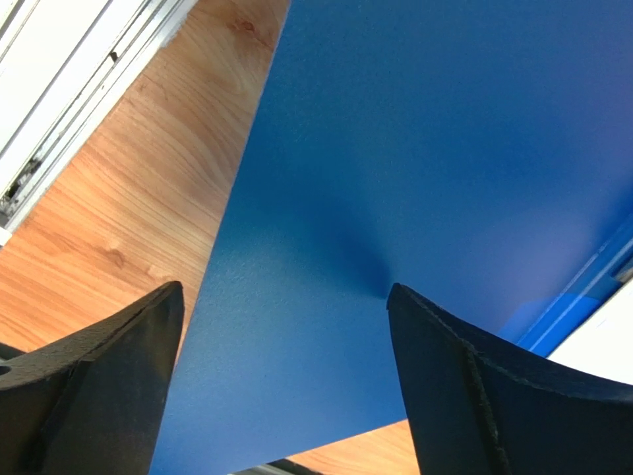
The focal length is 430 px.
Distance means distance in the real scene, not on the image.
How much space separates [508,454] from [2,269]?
21.9cm

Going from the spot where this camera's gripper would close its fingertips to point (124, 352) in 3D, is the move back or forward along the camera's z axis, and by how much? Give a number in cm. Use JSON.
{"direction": "back", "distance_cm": 5.6}

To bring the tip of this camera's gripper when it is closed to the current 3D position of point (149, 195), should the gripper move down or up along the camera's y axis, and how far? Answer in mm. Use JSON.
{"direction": "up", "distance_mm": 39}

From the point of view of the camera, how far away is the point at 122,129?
16.7cm

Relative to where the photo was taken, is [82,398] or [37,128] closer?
[82,398]

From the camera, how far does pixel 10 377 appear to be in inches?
2.59

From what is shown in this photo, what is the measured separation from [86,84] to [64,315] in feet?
0.392

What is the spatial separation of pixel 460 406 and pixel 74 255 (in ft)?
0.596

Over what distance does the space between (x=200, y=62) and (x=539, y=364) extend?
146mm

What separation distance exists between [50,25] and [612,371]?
41.6cm

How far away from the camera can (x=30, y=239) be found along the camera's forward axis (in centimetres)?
18.6

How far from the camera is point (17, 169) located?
186mm

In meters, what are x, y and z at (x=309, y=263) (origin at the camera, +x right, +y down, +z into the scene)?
(-0.003, 0.009, 0.142)

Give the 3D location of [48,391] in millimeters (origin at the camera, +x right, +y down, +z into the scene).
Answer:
(-42, 24, 63)

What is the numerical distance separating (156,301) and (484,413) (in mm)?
86

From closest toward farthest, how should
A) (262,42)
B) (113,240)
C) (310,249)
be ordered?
(310,249)
(262,42)
(113,240)

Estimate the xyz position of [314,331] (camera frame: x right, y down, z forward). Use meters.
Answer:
(-0.001, 0.035, 0.159)

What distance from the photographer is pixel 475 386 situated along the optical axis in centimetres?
8.3

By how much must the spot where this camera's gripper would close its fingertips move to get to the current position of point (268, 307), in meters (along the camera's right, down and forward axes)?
(-0.006, 0.004, -0.003)

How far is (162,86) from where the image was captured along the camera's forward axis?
6.33 inches

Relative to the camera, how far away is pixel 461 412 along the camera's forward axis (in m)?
0.090

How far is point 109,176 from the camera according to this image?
0.581 feet

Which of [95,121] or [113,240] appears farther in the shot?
[113,240]

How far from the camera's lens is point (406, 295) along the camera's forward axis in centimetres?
13.4

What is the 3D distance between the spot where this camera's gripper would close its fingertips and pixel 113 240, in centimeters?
9.9

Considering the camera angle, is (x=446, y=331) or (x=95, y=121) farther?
(x=95, y=121)

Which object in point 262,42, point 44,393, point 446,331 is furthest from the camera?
point 262,42
